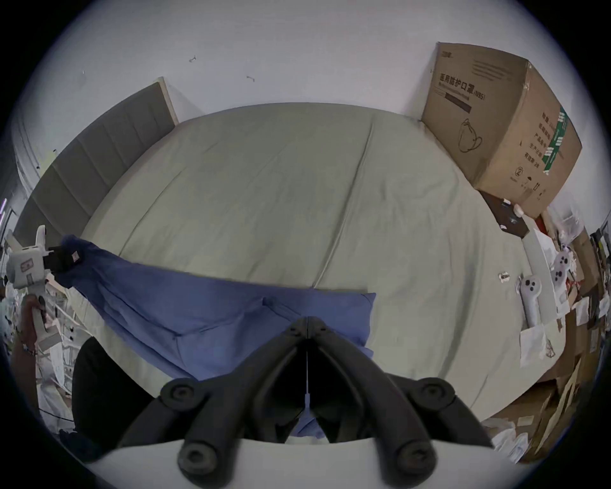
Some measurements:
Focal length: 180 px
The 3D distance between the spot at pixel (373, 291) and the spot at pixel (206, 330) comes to twenty-five centimetres.
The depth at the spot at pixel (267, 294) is twenty-five centimetres.
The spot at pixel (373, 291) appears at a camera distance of twenty-four centimetres.
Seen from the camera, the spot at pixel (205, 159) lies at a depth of forty-six centimetres.
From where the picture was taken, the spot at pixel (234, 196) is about thirty-six centimetres away.
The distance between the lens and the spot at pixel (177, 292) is twenty-four centimetres.
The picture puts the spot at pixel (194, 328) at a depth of twenty-two centimetres.
